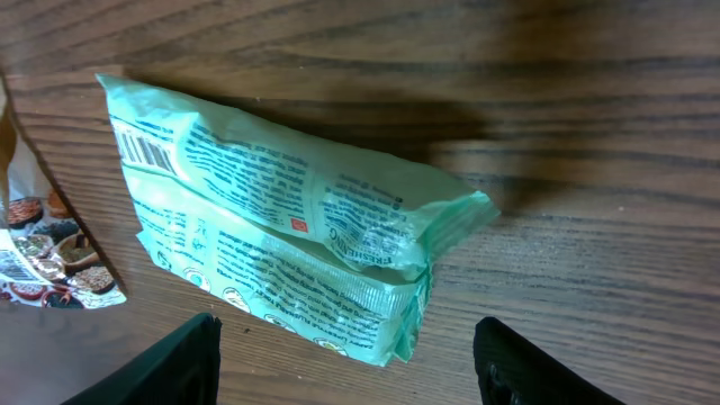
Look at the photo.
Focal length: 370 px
left or right for the printed code at [141, 151] left
From the wrist camera view, how far is the crinkly mint-green plastic packet from the fingertips? (in inches) Leave out the unit. 1.3
What is the projected distance from the fingertips to the printed code at [141, 151] along the approach direction? (in inches) Leave out the unit. 1.5
Robot, how far up or down in your own frame do you need to shift to line up with the printed code at [141, 151]? (in inches) Leave out the unit. Use signs: + is down. -1.5
